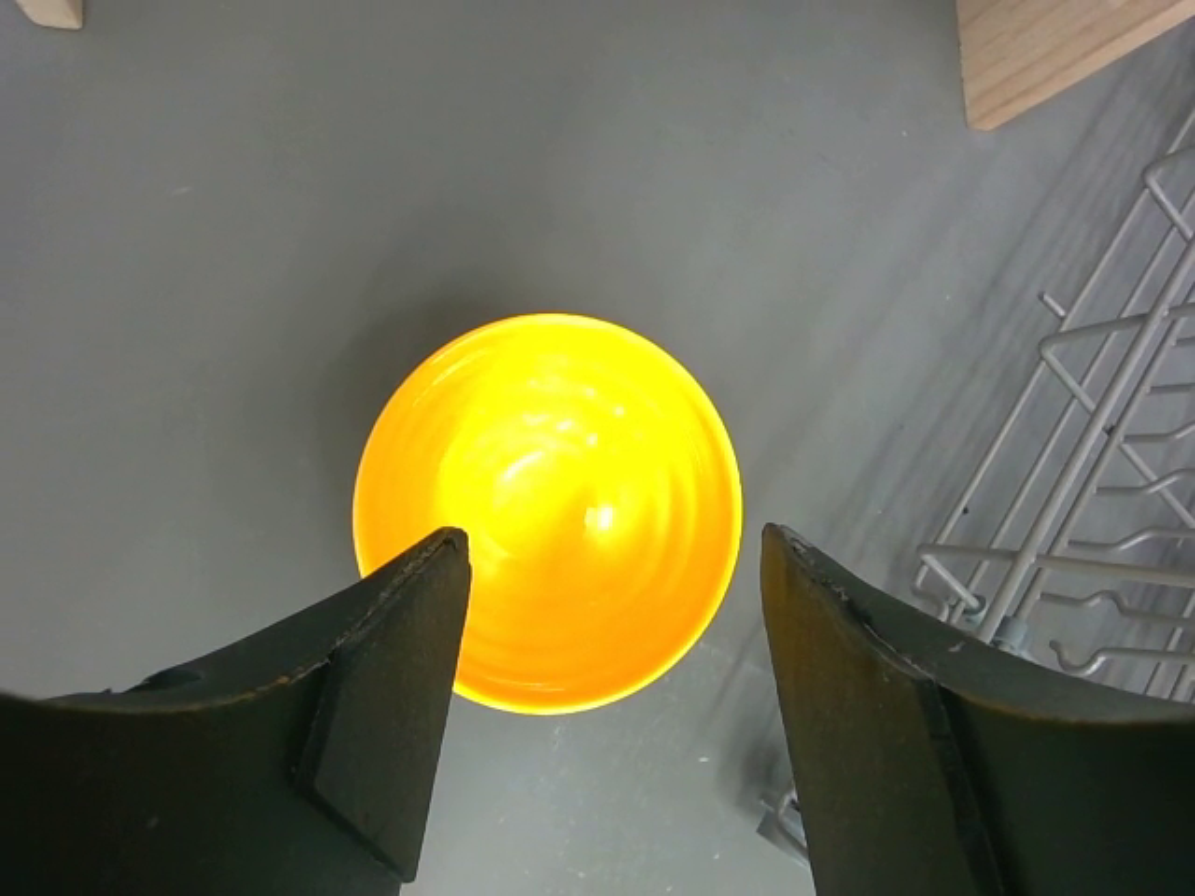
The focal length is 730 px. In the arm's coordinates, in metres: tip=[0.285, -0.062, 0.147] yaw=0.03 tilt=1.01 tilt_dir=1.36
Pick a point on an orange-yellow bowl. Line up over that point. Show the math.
Orange-yellow bowl: at (546, 510)
Spot straight below the gripper: (499, 532)
Error right in the image ~ 0.016 m
Error up in the image ~ 0.008 m
Image right, in the arm's axes = (cos(yaw), sin(yaw)) = (cos(0.03), sin(0.03)) = (1.000, 0.030)
Image up, in the arm's axes = (-sin(yaw), cos(yaw)) = (-0.030, 1.000)
Move = error right * image right + error up * image up = 0.016 * (1.000, 0.030) + 0.008 * (-0.030, 1.000) = (0.016, 0.008) m
New position = tip + move = (0.285, -0.062) + (0.016, 0.008) = (0.301, -0.054) m
Length of the move = sqrt(0.016**2 + 0.008**2) = 0.018 m
Lined up before moving (within 0.02 m)? 0.018 < 0.02, so yes
